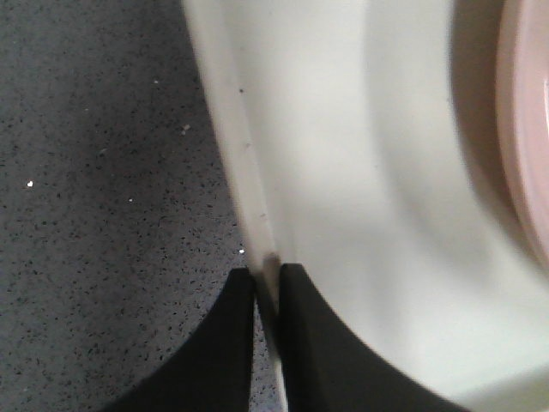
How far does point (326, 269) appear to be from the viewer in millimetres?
131

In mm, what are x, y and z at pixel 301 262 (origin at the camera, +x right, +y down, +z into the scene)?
(11, 23, 130)

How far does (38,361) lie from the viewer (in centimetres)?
24.2

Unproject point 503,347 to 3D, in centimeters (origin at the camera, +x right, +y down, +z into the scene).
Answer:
(7.9, 5.3, 14.2)

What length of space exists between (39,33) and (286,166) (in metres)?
0.229

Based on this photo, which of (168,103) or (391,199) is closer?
(391,199)

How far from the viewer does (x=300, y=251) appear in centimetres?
13.0

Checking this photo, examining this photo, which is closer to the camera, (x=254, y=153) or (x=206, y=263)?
(x=254, y=153)

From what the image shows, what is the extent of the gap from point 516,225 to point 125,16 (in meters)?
0.253

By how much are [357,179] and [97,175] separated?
18.5 centimetres

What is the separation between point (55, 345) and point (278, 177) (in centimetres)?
19.5

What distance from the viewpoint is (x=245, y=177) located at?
131mm

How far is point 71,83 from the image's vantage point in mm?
269

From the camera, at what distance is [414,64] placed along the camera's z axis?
13.1 centimetres

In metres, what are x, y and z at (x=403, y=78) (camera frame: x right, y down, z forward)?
(0.042, -0.033, 0.131)

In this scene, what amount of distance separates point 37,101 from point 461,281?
0.839ft

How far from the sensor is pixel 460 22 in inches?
5.26

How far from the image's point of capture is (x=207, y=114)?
0.884 ft

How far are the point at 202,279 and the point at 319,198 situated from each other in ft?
0.479

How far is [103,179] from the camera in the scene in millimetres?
261

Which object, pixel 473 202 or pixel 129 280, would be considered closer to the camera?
pixel 473 202
